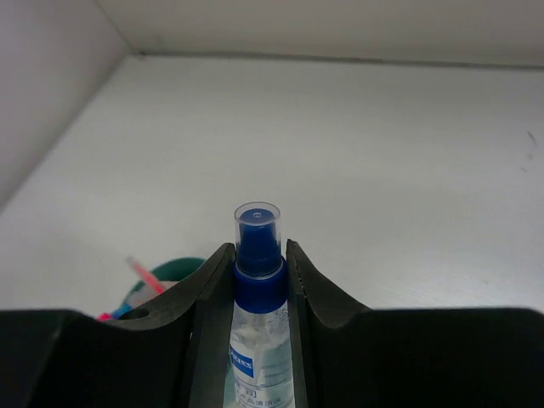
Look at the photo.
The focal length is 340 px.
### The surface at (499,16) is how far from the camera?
44.1cm

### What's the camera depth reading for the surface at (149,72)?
82.2cm

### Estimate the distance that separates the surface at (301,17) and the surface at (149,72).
43.5cm

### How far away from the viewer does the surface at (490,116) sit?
46.2cm

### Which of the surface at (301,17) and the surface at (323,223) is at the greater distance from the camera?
the surface at (301,17)

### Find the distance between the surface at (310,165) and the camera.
51.1cm

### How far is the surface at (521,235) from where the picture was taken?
36.8cm

